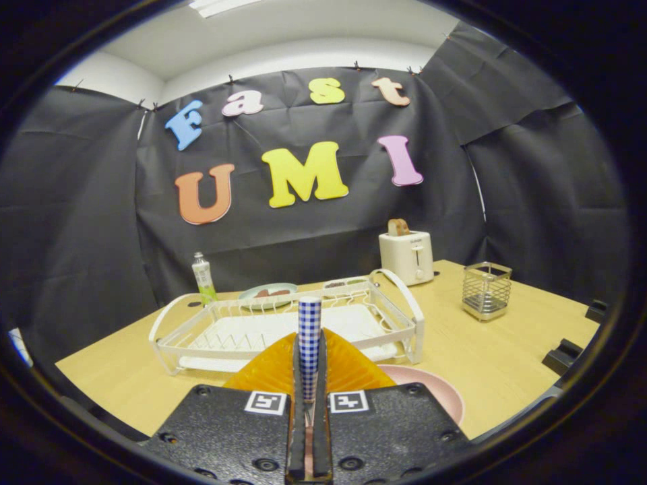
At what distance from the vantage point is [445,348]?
24.9 centimetres

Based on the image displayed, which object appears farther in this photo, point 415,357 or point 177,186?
point 177,186

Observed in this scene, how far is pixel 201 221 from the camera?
878mm

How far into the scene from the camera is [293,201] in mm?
913

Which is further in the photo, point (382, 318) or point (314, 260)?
point (314, 260)

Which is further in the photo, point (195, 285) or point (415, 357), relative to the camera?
point (195, 285)

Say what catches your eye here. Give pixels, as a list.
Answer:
- spoon (310, 337)
- plate (439, 391)

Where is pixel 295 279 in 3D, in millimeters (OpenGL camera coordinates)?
(-119, -181, -916)

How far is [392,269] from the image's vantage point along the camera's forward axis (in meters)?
0.657

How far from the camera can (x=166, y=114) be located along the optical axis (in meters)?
0.808

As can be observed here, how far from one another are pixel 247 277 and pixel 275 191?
0.448 metres

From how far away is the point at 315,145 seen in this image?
0.910 m

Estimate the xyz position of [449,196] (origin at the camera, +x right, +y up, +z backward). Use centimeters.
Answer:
(63.3, 26.8, -93.5)

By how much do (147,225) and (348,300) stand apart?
102.9 centimetres

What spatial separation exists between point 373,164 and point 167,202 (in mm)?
1015

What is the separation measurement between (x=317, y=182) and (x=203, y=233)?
1.894 ft

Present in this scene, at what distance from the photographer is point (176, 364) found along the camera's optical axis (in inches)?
9.40

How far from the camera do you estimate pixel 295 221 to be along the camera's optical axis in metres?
0.914
